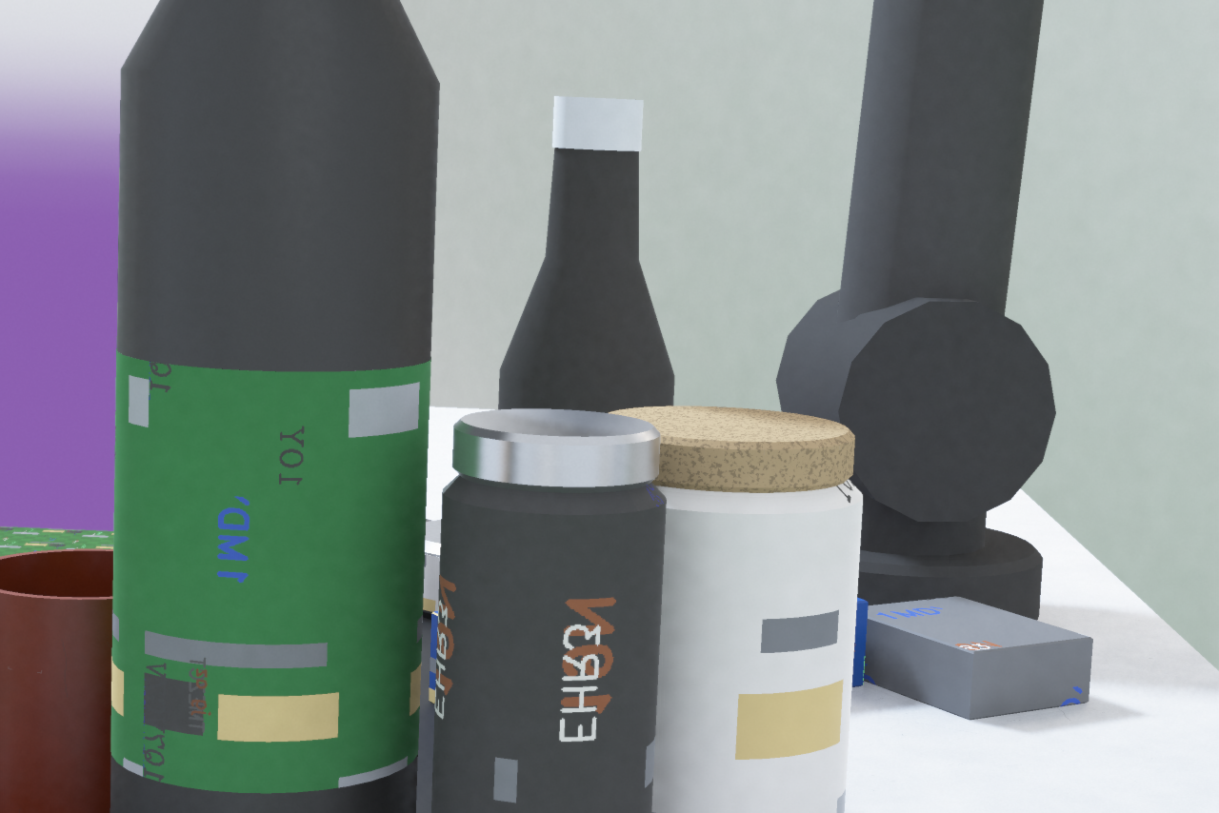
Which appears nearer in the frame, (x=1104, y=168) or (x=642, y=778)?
(x=642, y=778)

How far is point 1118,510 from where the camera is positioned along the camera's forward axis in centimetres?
422.7

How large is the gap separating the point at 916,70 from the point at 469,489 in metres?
0.46

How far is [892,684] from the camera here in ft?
2.94

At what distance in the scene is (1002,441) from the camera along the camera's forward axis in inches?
38.81

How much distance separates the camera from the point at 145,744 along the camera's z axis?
60.9 cm

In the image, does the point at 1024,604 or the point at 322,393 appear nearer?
the point at 322,393

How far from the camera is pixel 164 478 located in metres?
0.60

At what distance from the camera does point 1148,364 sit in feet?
13.64

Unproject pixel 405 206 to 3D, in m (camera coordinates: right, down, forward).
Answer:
(-0.055, -0.054, 0.600)

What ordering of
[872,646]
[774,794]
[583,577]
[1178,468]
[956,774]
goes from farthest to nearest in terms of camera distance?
[1178,468] > [872,646] > [956,774] > [774,794] > [583,577]

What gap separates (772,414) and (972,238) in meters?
0.32

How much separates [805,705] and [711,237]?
4474 millimetres

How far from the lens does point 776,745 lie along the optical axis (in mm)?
645

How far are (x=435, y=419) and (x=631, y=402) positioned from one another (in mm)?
895

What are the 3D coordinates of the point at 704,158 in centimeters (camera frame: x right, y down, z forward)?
(21.8, -57.0, 510.0)

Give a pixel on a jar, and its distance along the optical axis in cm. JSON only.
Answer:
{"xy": [754, 610], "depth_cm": 63.7}

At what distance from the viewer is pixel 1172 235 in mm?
4099
